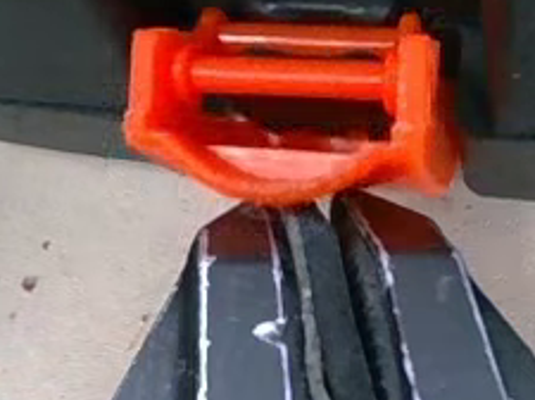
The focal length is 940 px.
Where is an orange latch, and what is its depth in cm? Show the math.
Location: (219, 84)
Opposite edges: (289, 204), (294, 25)
Span in pixels = √((294 − 289)² + (204 − 25)²) = 179 px
Real span ≈ 1.8 cm
Distance = focal length × real span ÷ span in pixels = 940 × 1.8 ÷ 179 = 9.5 cm
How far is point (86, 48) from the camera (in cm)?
10.0
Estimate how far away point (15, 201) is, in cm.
14.3
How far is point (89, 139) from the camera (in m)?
0.129
